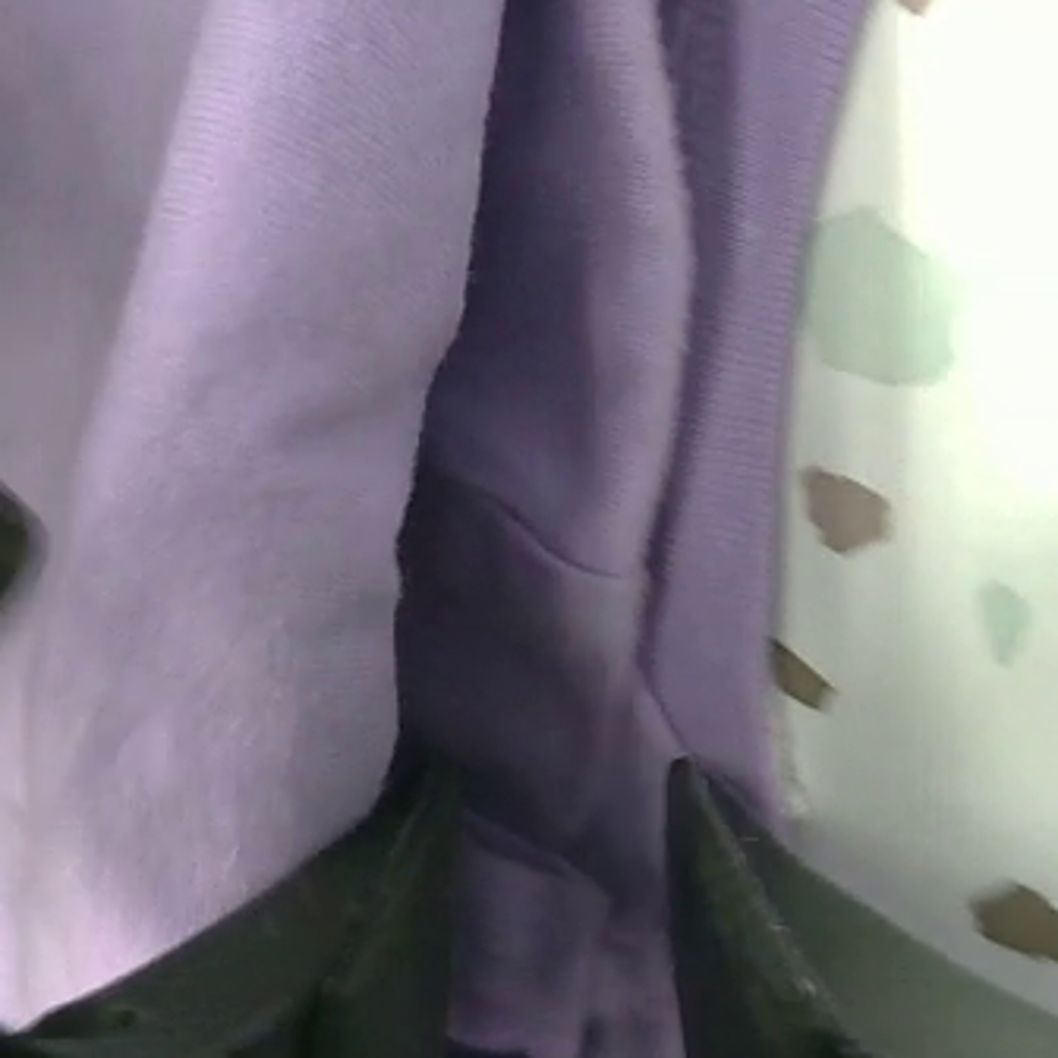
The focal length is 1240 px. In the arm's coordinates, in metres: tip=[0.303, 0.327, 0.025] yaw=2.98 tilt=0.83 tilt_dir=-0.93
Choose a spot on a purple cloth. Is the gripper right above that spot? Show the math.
Purple cloth: at (269, 196)
Going straight down, the gripper lands at: (566, 787)
Error right in the picture ≈ -0.011 m
Error up in the picture ≈ 0.067 m
Picture right, in the arm's axes = (cos(yaw), sin(yaw)) = (cos(2.98), sin(2.98)) = (-0.987, 0.161)
Picture up, in the arm's axes = (-sin(yaw), cos(yaw)) = (-0.161, -0.987)
Move = error right × picture right + error up × picture up = -0.011 × (-0.987, 0.161) + 0.067 × (-0.161, -0.987) = (0.000, -0.068) m
New position = tip + move = (0.303, 0.327) + (0.000, -0.068) = (0.303, 0.259) m
Length of the move = √(0.000² + (-0.068)²) = 0.068 m
Lined up (within 0.02 m)? 0.068 ≥ 0.02, so no
